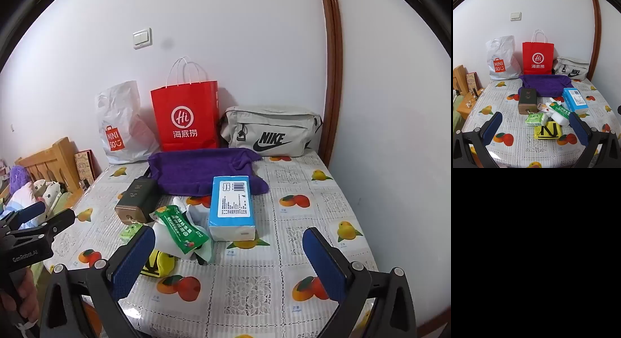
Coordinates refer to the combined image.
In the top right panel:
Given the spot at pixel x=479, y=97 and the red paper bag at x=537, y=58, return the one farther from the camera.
the red paper bag at x=537, y=58
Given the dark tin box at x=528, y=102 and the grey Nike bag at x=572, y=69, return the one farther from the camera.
the grey Nike bag
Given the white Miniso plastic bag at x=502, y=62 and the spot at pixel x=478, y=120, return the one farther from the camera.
the white Miniso plastic bag at x=502, y=62
